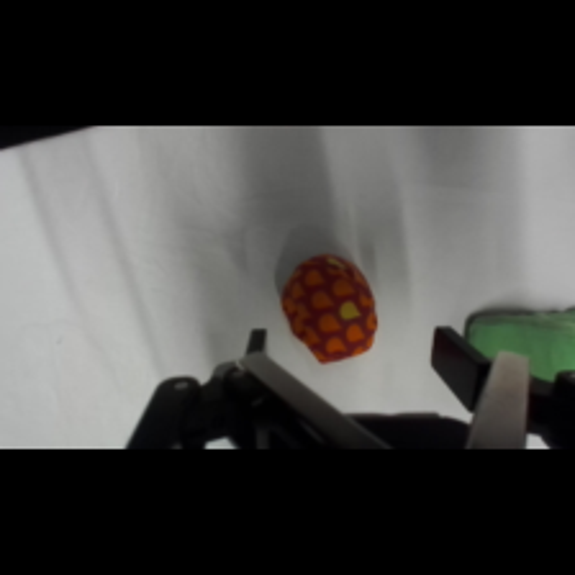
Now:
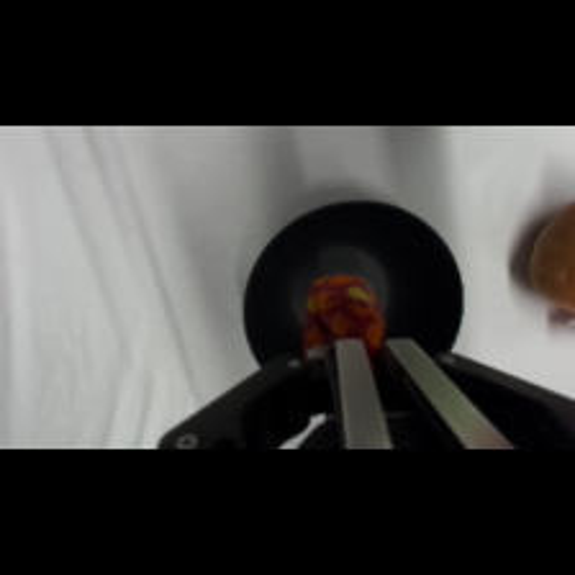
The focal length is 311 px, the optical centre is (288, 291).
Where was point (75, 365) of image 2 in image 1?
out of view
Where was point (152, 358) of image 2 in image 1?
out of view
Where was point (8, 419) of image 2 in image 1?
out of view
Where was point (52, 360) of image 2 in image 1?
out of view
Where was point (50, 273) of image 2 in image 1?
out of view
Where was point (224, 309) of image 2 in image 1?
out of view
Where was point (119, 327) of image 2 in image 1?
out of view
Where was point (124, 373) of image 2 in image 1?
out of view
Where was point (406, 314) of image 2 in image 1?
out of view
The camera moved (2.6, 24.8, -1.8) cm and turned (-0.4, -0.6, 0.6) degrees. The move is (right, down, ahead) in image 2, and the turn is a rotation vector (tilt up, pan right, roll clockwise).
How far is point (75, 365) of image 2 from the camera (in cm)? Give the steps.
In image 1: out of view, so can't triangulate
Depth ≈ 31.1 cm
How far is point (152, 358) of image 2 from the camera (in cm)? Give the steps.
In image 1: out of view, so can't triangulate
Depth ≈ 31.3 cm
